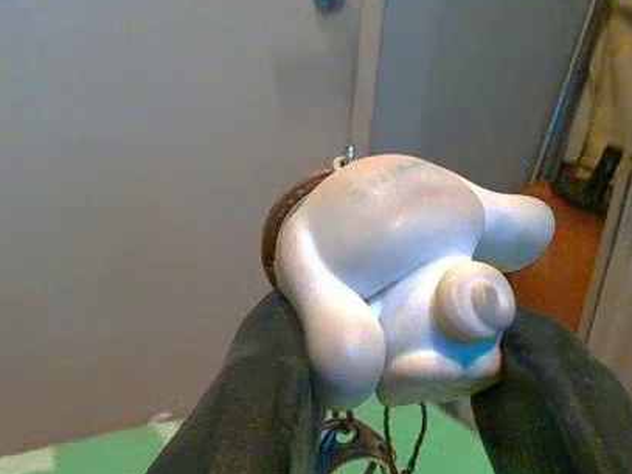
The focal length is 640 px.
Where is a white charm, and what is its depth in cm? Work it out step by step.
Position in the image: (393, 257)
Opposite edges: (356, 406), (439, 166)
Span in the image = sqrt((439 - 356)^2 + (406 - 166)^2) = 254 px
Actual span: about 3.8 cm
Distance = focal length * actual span / span in the image = 640 * 3.8 / 254 = 9.6 cm
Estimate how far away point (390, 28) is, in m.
0.937
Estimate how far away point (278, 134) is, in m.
0.910
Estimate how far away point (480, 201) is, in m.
0.099
